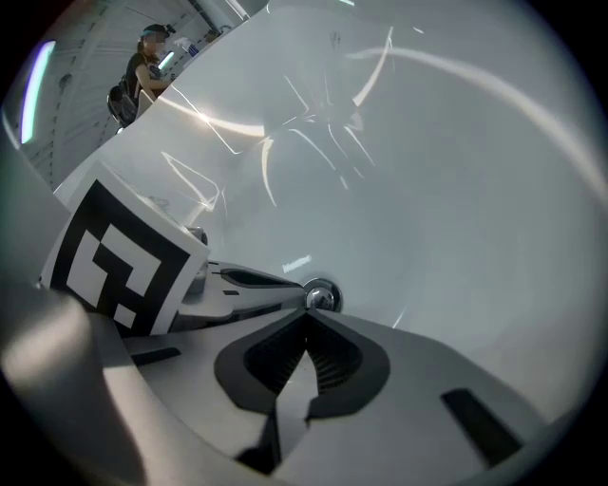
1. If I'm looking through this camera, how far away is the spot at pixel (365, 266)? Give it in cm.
17.6 cm.
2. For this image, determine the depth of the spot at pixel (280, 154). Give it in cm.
39.1 cm.
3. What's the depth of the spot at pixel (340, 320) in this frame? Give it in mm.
78 mm.
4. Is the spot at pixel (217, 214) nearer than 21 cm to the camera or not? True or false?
False.
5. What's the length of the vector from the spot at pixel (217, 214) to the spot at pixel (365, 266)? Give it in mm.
403 mm.
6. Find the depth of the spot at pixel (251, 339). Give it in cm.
5.9 cm.
